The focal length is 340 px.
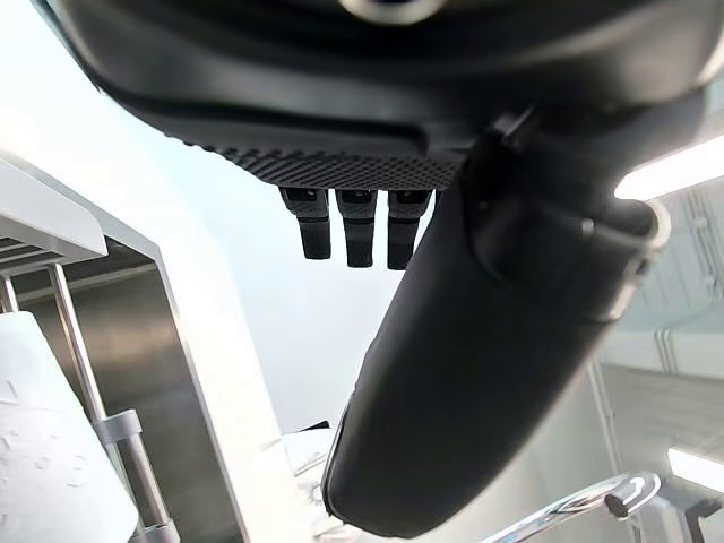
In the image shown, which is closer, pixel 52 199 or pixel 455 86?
pixel 455 86

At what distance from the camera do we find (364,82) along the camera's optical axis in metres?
0.04

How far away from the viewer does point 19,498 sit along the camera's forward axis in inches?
5.04

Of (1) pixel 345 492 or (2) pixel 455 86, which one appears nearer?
(2) pixel 455 86

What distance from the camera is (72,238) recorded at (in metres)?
0.18

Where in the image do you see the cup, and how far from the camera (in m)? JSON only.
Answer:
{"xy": [45, 453], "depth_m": 0.144}

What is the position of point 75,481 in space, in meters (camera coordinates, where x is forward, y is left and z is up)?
(0.152, 0.139, -0.089)

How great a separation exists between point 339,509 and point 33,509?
5.57 inches

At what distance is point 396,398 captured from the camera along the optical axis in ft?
0.21

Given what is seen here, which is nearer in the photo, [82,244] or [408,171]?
[408,171]

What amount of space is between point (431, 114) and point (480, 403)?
4.6cm

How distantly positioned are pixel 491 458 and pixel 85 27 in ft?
0.29

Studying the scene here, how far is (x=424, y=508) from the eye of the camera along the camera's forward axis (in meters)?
0.07

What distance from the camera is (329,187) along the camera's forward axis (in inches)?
3.72

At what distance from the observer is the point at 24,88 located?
0.819 feet

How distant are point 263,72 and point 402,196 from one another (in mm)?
72

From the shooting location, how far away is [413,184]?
0.08 meters

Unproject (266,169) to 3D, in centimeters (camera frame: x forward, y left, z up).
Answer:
(7.7, 2.5, 2.7)
